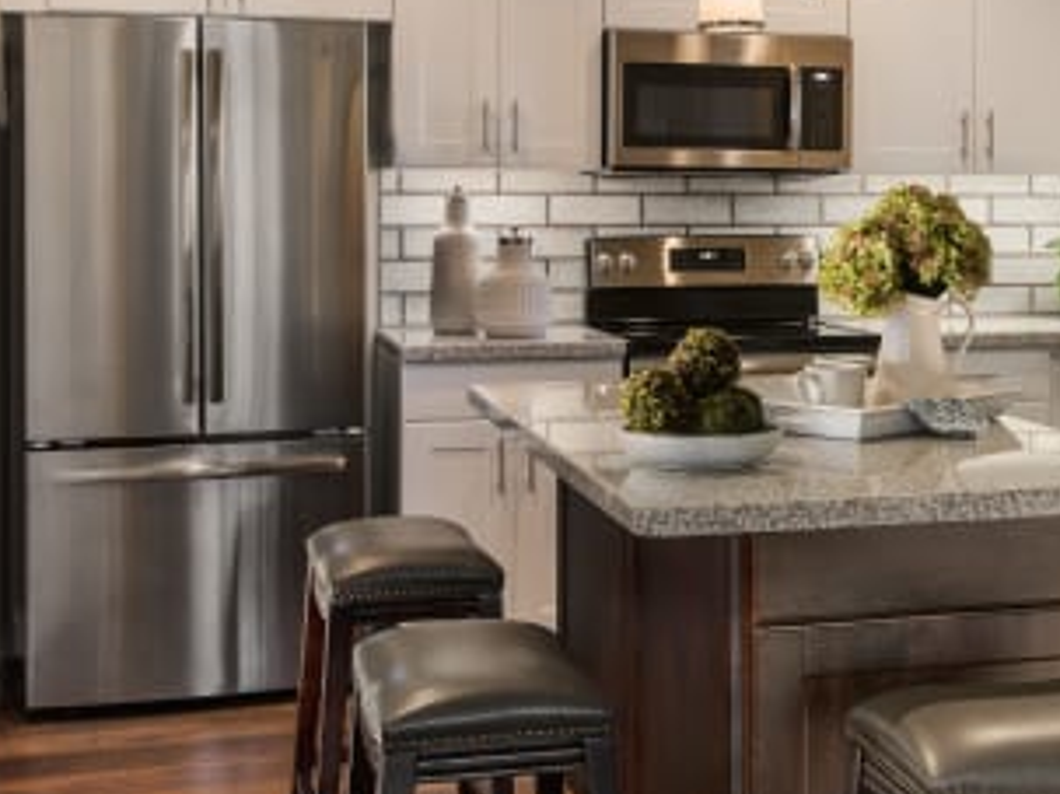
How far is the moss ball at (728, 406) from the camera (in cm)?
263.3
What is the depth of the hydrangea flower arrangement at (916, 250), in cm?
299.8
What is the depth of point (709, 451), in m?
2.611
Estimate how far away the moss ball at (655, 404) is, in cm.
263.7
